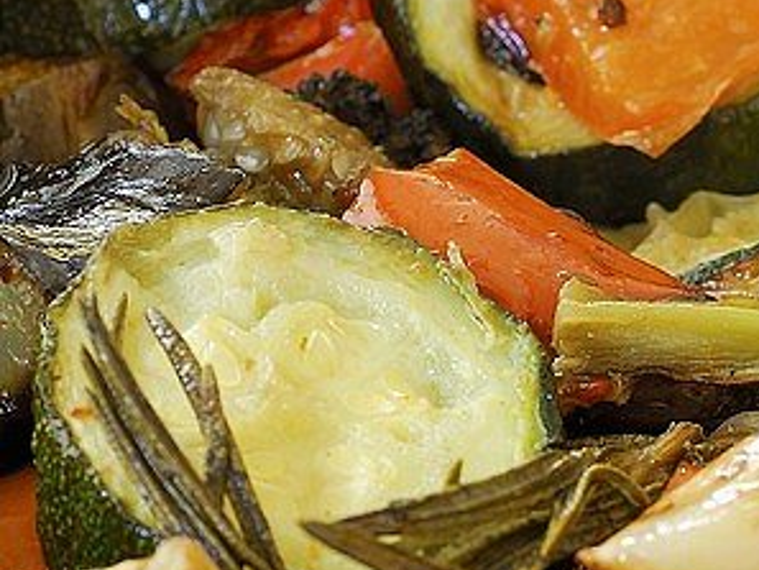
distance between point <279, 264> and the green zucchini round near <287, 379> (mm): 15
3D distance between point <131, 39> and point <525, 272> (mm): 78
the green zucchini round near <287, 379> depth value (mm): 470
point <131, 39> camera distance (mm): 557
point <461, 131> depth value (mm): 537
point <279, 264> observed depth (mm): 479
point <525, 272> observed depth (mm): 505
